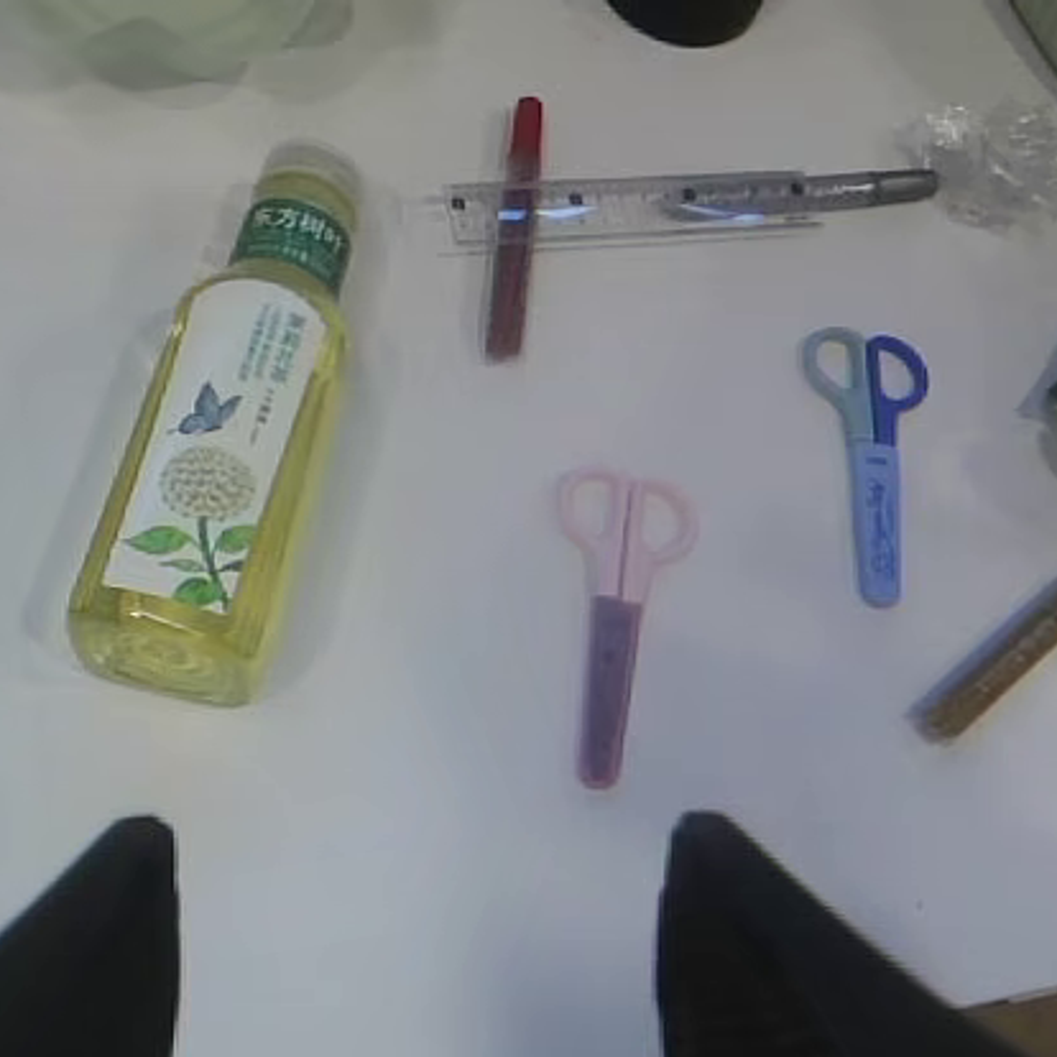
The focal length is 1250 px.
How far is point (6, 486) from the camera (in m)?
0.44
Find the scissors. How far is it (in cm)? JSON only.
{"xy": [619, 555], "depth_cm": 46.4}
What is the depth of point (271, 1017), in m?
0.38
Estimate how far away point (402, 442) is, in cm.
46.9
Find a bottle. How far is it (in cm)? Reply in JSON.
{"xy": [182, 580], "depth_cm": 36.7}
